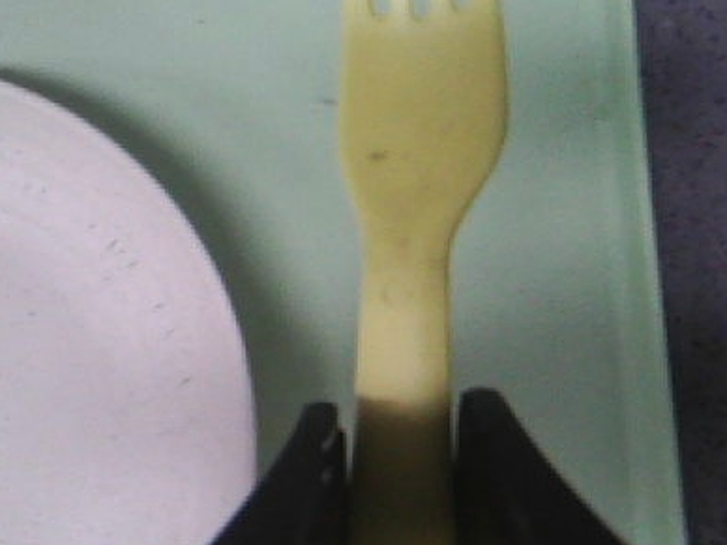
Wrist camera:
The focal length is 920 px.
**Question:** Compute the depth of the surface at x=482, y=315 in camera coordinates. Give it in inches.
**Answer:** approx. 9.5 inches

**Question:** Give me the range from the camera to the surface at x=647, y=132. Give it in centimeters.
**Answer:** approx. 25.2 centimeters

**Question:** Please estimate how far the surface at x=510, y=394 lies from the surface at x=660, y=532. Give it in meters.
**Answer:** approx. 0.048 meters

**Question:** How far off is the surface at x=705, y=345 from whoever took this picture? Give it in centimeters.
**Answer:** approx. 24.1 centimeters

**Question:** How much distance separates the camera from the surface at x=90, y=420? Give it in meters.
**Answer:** approx. 0.237 meters

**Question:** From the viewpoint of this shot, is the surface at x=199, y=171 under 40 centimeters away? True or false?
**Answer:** true

